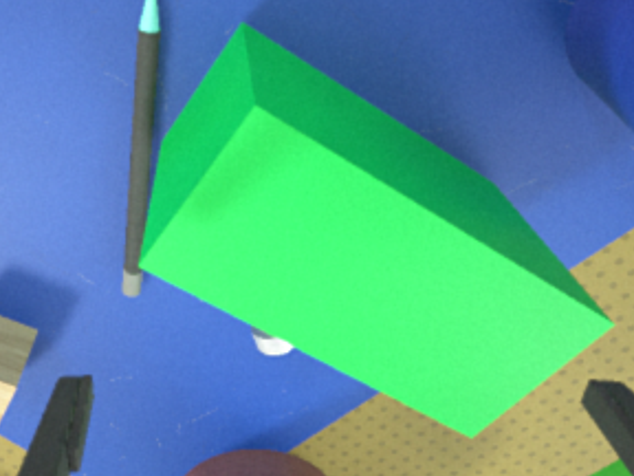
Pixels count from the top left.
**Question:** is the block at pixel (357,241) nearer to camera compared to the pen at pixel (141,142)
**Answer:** yes

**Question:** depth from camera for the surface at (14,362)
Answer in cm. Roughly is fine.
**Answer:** 24

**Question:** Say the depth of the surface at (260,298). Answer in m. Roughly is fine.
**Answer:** 0.17

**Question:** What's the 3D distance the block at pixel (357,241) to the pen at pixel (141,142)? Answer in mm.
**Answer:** 94

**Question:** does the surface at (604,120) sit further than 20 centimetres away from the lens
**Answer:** yes

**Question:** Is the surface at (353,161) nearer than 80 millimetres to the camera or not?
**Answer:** no

